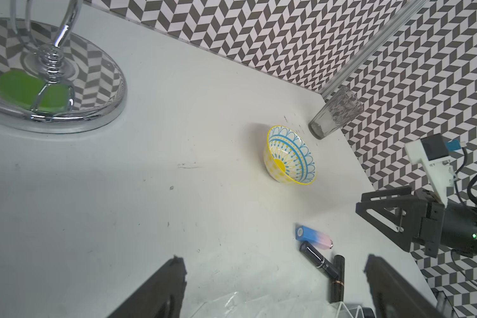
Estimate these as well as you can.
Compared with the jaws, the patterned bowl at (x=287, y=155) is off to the right.
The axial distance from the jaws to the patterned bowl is 32.4 centimeters.
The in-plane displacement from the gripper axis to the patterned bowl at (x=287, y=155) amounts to 4.3 centimeters to the right and 13.5 centimeters down.
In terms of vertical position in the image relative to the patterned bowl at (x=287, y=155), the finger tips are further down.
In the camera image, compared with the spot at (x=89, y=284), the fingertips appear higher.
